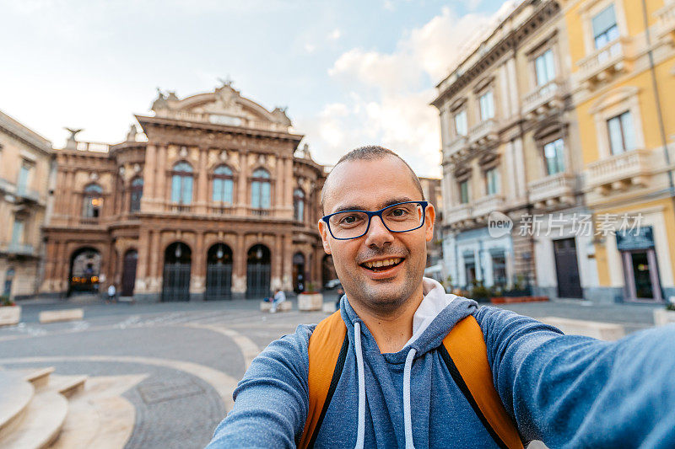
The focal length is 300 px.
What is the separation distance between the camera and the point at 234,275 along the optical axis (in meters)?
21.3

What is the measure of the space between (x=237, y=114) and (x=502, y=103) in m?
18.1

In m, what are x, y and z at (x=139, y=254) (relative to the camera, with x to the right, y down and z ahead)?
(-12.76, 1.96, 19.61)

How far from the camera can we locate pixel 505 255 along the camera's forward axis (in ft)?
51.9

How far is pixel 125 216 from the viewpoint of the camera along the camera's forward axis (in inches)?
890

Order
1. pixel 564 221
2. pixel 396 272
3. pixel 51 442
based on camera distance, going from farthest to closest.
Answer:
1. pixel 564 221
2. pixel 51 442
3. pixel 396 272

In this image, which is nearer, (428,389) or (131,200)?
(428,389)

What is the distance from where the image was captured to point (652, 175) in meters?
10.7

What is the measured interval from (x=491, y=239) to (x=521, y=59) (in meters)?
9.35

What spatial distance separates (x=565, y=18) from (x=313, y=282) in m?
22.2

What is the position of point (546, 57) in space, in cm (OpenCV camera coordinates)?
(989, -791, 1440)

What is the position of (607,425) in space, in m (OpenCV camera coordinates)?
(0.55, 0.41, 0.62)

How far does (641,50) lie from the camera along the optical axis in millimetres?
11031

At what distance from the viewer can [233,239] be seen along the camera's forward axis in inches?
853

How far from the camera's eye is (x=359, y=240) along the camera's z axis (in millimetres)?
1325

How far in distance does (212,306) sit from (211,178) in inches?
368

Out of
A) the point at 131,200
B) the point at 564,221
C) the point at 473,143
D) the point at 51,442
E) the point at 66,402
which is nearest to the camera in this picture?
the point at 51,442

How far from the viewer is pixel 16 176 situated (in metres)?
22.1

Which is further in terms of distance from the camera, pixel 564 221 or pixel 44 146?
pixel 44 146

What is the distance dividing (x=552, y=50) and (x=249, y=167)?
19040 millimetres

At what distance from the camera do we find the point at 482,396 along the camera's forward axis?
3.54ft

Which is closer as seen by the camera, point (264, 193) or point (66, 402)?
point (66, 402)

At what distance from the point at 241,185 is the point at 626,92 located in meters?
20.9
